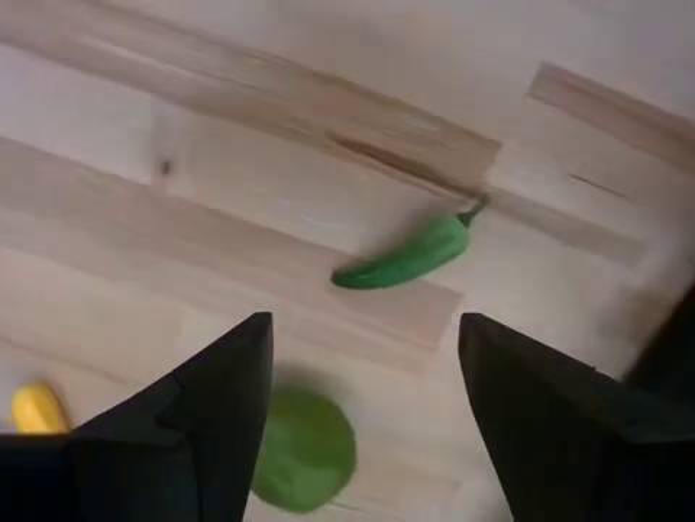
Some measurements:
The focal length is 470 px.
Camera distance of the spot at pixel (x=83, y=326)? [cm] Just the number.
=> 19.4
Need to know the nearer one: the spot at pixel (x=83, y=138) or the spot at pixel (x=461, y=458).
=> spot at pixel (x=83, y=138)
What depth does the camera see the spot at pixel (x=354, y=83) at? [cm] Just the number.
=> 15.6
